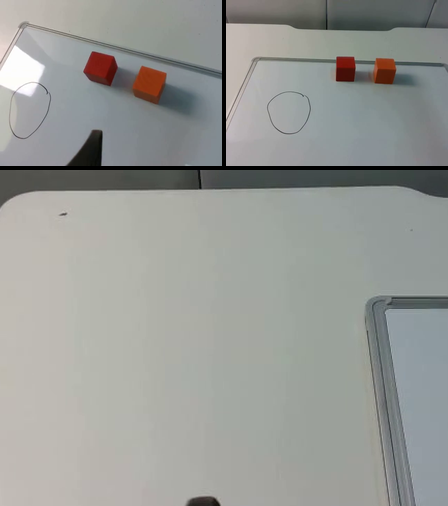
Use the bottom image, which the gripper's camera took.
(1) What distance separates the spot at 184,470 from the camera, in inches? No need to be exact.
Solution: 19 in
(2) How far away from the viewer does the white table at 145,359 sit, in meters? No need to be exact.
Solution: 0.57 m
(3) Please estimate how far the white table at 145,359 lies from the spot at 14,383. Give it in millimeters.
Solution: 112 mm
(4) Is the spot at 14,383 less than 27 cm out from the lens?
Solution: No
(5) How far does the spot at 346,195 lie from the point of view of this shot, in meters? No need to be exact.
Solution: 0.76 m
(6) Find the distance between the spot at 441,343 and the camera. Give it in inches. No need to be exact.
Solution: 22 in
